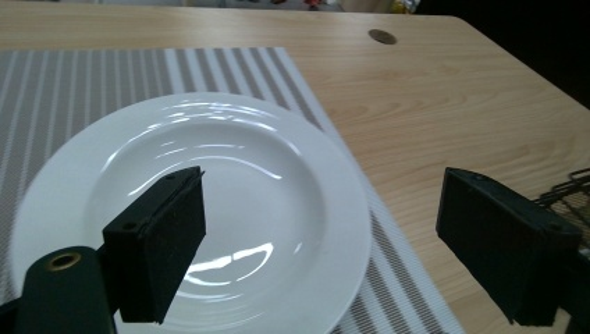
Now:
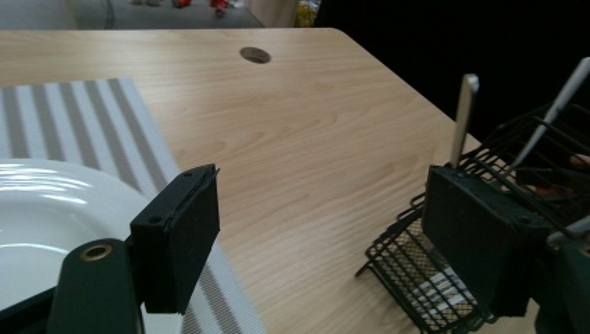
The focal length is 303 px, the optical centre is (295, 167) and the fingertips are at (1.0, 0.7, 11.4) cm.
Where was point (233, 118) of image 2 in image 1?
[370, 89]
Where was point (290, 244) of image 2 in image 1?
[434, 198]
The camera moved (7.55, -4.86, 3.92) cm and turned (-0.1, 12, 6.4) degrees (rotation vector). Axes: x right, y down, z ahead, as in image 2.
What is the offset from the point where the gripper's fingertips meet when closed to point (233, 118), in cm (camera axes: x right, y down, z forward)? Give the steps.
Same point in image 1: (370, 89)
Lens distortion: small
Without the rotation = (370, 89) rotated by (0.1, -12, -6.4) degrees = (296, 86)
Parallax in x = 296 − 233 = 63 px
Pixels from centre = 296 − 295 = 1 px
Depth = (focal length × move right − pixels from centre × move ahead) ÷ parallax = (303 × 7.55 − 1 × 3.92) ÷ 63 = (2287.65 − 3.92) ÷ 63 = 2283.73 ÷ 63 = 36.2 cm
Right of the camera = (x − centre x) × depth ÷ focal length = (233 − 295) × 36.2 ÷ 303 = -7.4 cm
Down from the camera = (y − centre y) × depth ÷ focal length = (118 − 167) × 36.2 ÷ 303 = -5.9 cm
Offset = (right, down, depth) − fingertips = (-7.4, -5.9, 36.2) − (1.0, 0.7, 11.4) = (-8.4, -6.6, 24.8) cm
Would the fingertips close on that exact spot? no
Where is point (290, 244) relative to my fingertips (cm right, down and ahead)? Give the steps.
Same point in image 1: (434, 198)
Lens distortion: small
Without the rotation = (434, 198) rotated by (0.1, -12, -6.4) degrees = (365, 184)
Parallax in x = 365 − 290 = 75 px
Pixels from centre = 365 − 295 = 70 px
Depth = (focal length × move right − pixels from centre × move ahead) ÷ parallax = (303 × 7.55 − 70 × 3.92) ÷ 75 = (2287.65 − 274.4) ÷ 75 = 2013.25 ÷ 75 = 26.8 cm
Right of the camera = (x − centre x) × depth ÷ focal length = (290 − 295) × 26.8 ÷ 303 = -0.4 cm
Down from the camera = (y − centre y) × depth ÷ focal length = (244 − 167) × 26.8 ÷ 303 = 6.8 cm
Offset = (right, down, depth) − fingertips = (-0.4, 6.8, 26.8) − (1.0, 0.7, 11.4) = (-1.4, 6.1, 15.4) cm
Would the fingertips close on that exact spot? no
